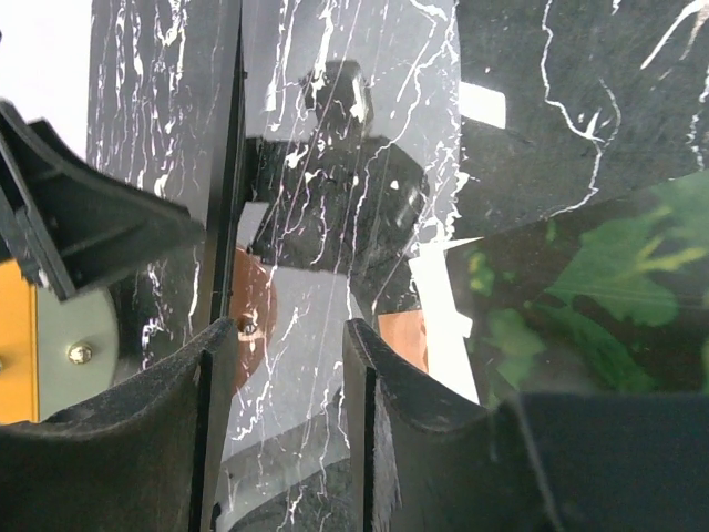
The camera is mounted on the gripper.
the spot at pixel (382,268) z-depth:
9.5 inches
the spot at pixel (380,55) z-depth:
9.3 inches
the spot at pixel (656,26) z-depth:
6.1 inches
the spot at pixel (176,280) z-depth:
16.4 inches
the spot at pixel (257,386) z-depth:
12.9 inches
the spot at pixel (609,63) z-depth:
6.5 inches
